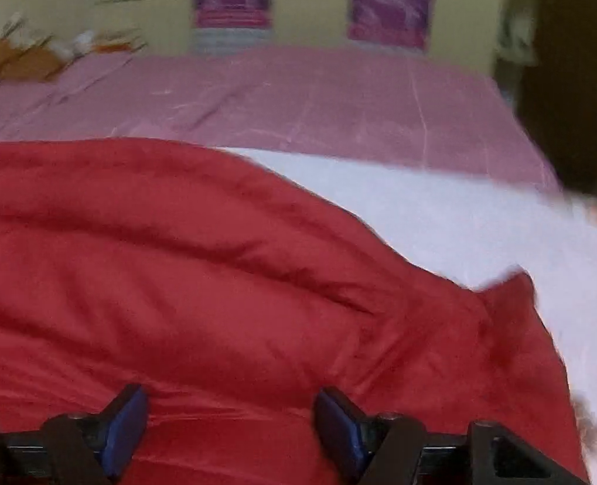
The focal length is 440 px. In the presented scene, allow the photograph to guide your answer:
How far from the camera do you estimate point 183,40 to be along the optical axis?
81.56 inches

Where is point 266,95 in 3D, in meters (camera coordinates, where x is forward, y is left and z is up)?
(1.169, 0.078, 0.407)

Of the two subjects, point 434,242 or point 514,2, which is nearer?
point 434,242

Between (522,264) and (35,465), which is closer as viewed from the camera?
(35,465)

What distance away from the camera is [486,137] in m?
1.06

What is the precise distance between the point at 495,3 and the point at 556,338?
2144 mm

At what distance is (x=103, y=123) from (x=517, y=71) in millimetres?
2369

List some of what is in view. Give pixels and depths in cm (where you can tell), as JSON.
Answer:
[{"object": "sheet", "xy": [586, 297], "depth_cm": 22.0}, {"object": "jacket", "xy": [118, 268]}]

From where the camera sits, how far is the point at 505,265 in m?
0.23

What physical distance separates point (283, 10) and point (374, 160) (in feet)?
4.80

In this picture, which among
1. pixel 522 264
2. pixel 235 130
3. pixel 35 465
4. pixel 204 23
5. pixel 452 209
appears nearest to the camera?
pixel 35 465

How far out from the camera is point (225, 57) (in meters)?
1.49

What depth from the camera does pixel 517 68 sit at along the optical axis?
2310 millimetres

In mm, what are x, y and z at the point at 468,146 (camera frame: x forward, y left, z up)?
(979, -409, 233)

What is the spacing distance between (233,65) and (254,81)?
18.9 cm

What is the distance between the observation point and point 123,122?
1.08 m

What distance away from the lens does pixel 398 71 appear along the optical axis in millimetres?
1442

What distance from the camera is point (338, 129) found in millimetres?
954
